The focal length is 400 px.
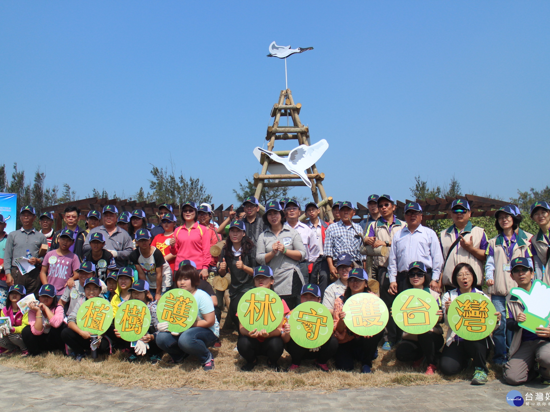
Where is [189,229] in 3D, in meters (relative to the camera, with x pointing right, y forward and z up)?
(-1.13, 5.30, -0.31)

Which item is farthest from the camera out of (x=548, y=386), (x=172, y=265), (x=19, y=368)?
(x=172, y=265)

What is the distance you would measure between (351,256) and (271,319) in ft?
4.52

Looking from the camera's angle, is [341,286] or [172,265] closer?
[341,286]

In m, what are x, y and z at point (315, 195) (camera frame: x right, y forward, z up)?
(1.01, 9.95, 0.26)

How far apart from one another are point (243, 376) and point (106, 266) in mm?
2237

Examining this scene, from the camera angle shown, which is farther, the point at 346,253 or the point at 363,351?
the point at 346,253

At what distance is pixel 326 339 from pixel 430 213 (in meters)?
5.35

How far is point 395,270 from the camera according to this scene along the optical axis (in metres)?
4.80

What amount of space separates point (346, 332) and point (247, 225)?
1.92m

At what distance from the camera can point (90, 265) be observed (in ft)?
15.5

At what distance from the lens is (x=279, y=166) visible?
982 cm

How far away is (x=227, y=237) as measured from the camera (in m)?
5.42

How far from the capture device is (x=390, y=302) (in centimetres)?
489

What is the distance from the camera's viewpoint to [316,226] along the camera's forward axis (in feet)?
21.2

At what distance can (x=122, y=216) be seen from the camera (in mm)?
5585

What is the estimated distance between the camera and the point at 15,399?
3475 mm

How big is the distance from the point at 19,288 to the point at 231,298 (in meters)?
2.61

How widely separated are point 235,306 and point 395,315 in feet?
6.85

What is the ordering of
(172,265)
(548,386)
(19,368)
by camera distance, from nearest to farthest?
(548,386) < (19,368) < (172,265)

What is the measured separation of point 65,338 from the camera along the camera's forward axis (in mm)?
4537

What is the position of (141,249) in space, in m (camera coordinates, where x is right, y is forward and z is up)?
(-1.65, 4.94, -0.54)
